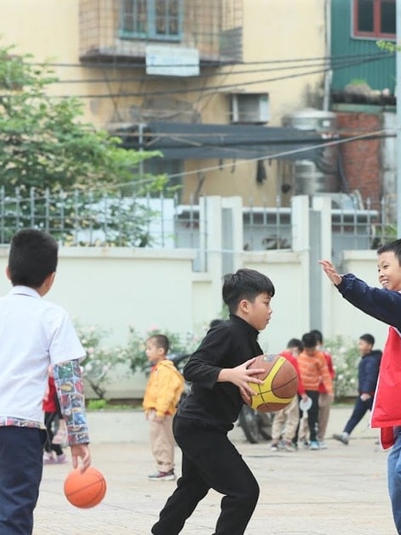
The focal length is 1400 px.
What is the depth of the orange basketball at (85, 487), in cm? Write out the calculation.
Endpoints: (63, 487), (107, 487)
Actual size ≈ 19.5 cm
Size in pixels = 107 - 63 = 44 px
Depth = focal length * actual size / size in pixels = 1400 * 19.5 / 44 = 620.5 cm
